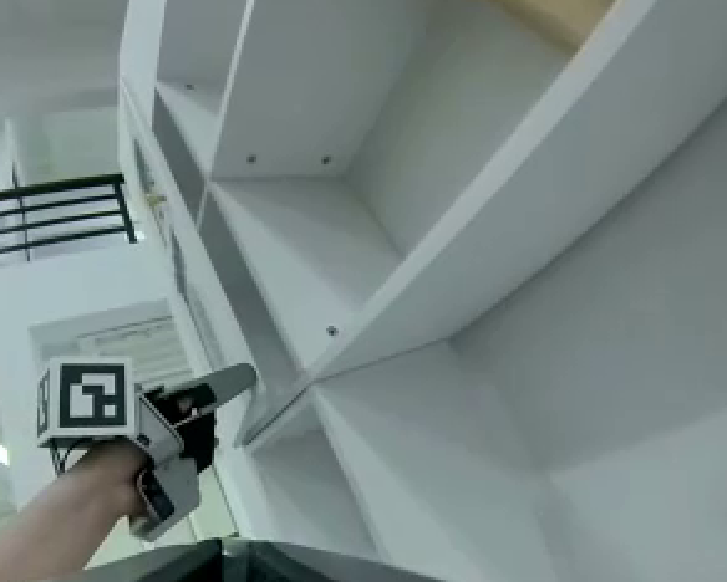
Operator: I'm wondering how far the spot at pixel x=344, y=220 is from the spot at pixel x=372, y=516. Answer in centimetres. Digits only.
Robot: 40.5
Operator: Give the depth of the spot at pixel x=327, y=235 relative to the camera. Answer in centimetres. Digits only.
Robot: 53.6
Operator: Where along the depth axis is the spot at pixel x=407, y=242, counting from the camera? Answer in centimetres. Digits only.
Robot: 58.1
